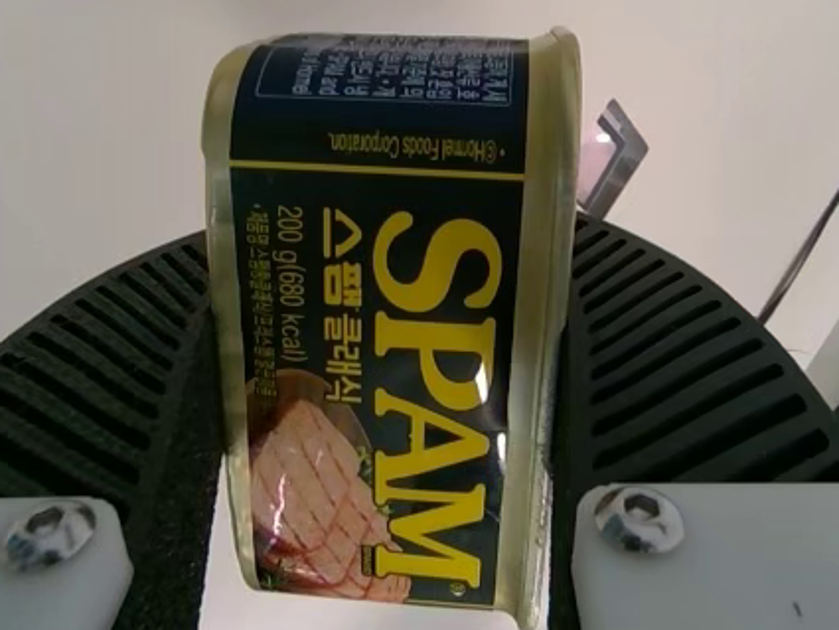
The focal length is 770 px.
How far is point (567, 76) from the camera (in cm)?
9.9
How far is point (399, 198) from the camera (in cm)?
9.8
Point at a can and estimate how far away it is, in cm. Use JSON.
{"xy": [391, 176], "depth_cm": 9.8}
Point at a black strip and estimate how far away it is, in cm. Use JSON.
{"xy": [826, 218], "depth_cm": 72.0}
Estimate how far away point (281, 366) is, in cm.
10.6
